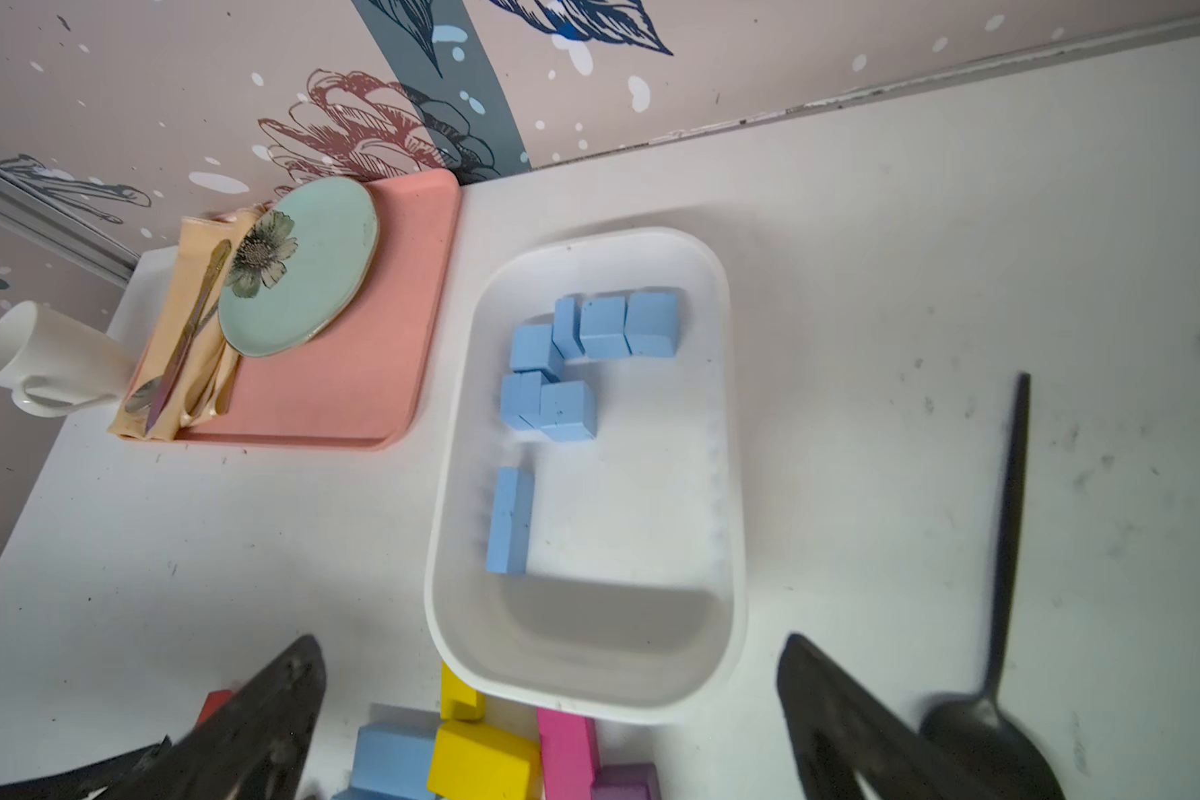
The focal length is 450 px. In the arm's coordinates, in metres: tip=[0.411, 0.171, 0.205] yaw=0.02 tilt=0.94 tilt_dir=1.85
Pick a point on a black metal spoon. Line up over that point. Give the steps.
Black metal spoon: pixel (1006, 531)
Going straight down, the gripper lands at: (661, 636)
Error right in the picture ≈ 0.170 m
Error up in the picture ≈ 0.046 m
Picture right, in the arm's axes = (cos(yaw), sin(yaw)) = (cos(0.02), sin(0.02)) = (1.000, 0.020)
Picture up, in the arm's axes = (-sin(yaw), cos(yaw)) = (-0.020, 1.000)
Move = error right × picture right + error up × picture up = 0.170 × (1.000, 0.020) + 0.046 × (-0.020, 1.000) = (0.169, 0.049) m
Goal = tip + move = (0.411, 0.171) + (0.169, 0.049) = (0.580, 0.220) m
Distance to move = √(0.169² + 0.049²) = 0.176 m
Already lined up (within 0.02 m)? 0.176 ≥ 0.02, so no
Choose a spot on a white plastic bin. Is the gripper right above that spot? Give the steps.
White plastic bin: pixel (644, 504)
Going straight down, the gripper lands at: (661, 636)
Error right in the picture ≈ -0.005 m
Error up in the picture ≈ 0.070 m
Picture right, in the arm's axes = (cos(yaw), sin(yaw)) = (cos(0.02), sin(0.02)) = (1.000, 0.020)
Picture up, in the arm's axes = (-sin(yaw), cos(yaw)) = (-0.020, 1.000)
Move = error right × picture right + error up × picture up = -0.005 × (1.000, 0.020) + 0.070 × (-0.020, 1.000) = (-0.006, 0.070) m
Goal = tip + move = (0.411, 0.171) + (-0.006, 0.070) = (0.405, 0.241) m
Distance to move = √((-0.006)² + 0.070²) = 0.070 m
Lined up (within 0.02 m)? 0.070 ≥ 0.02, so no
